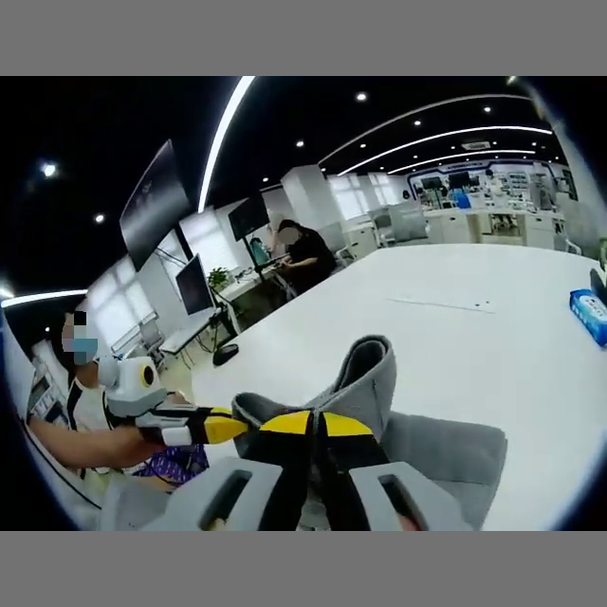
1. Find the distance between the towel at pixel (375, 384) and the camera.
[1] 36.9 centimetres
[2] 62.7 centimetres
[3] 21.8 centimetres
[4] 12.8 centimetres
[4]
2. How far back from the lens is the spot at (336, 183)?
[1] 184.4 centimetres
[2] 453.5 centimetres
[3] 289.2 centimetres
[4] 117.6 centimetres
[2]
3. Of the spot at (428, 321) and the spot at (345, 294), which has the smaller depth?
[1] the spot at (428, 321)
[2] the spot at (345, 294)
[1]
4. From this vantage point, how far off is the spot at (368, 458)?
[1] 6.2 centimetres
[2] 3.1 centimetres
[1]
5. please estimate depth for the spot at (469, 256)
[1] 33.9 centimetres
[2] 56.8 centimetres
[2]
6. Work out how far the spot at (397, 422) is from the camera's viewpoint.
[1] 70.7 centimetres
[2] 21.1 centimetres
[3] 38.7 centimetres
[2]
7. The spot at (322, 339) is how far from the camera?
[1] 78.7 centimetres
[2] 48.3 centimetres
[2]
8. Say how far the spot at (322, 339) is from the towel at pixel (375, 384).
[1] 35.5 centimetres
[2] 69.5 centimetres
[1]
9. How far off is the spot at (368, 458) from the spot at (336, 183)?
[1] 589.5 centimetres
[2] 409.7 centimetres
[1]
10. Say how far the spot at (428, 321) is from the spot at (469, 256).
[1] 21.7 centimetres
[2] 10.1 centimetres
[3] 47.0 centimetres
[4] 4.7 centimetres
[3]
